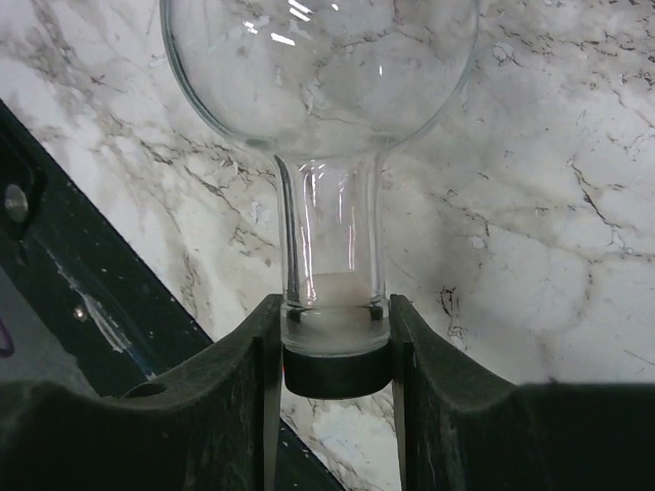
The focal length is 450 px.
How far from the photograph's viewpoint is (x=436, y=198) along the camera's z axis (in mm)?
187

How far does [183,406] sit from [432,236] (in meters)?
0.147

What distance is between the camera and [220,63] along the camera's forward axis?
0.405 feet

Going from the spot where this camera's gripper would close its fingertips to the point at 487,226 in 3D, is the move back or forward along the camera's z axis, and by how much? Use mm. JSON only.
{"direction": "forward", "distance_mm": 28}

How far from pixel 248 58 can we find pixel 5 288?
1.278 ft

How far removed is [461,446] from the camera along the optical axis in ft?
0.162

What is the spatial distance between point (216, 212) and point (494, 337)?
0.163 m

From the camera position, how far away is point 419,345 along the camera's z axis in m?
0.097

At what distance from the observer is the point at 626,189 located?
14.9cm

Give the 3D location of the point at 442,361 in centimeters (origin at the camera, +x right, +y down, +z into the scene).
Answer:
(2.3, 2.3, 8.7)

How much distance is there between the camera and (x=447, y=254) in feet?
0.615

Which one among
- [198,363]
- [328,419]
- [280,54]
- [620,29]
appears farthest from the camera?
[328,419]

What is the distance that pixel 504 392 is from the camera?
0.068m

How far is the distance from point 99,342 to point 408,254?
0.256 meters

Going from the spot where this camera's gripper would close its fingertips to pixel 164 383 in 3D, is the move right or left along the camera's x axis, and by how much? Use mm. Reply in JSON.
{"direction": "left", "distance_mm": 34}

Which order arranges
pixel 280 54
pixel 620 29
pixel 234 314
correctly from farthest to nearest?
pixel 234 314 > pixel 620 29 > pixel 280 54

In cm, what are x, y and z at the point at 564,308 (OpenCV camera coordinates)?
(9.2, 2.4, 16.6)

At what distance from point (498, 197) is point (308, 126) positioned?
0.089 m

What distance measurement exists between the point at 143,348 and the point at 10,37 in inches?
9.78

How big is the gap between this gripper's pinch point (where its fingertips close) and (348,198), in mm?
39

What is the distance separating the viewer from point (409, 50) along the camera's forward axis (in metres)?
0.120

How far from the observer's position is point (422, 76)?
0.123m

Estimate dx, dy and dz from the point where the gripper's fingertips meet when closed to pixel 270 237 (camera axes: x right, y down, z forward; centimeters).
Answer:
(-3.5, -2.4, 8.9)

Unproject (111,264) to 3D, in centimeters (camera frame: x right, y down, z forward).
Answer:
(-15.0, 1.3, 31.8)

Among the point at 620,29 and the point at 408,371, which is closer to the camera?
the point at 408,371

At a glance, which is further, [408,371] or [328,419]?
[328,419]

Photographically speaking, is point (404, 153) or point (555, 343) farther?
point (404, 153)
